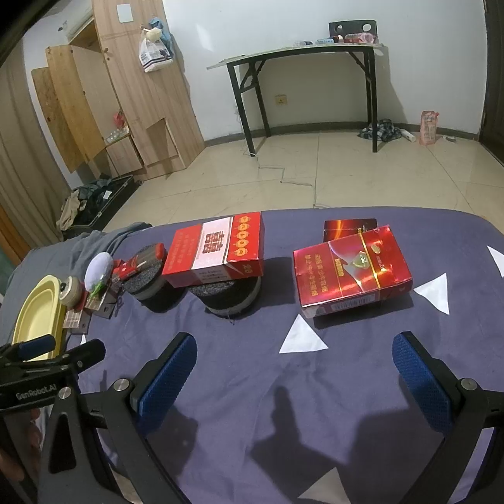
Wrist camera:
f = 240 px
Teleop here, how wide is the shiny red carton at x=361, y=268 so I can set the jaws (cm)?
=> 5.5
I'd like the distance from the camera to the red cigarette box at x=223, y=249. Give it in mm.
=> 177
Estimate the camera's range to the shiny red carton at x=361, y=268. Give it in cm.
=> 16.9
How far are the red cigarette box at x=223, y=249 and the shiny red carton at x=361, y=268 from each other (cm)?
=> 10.4
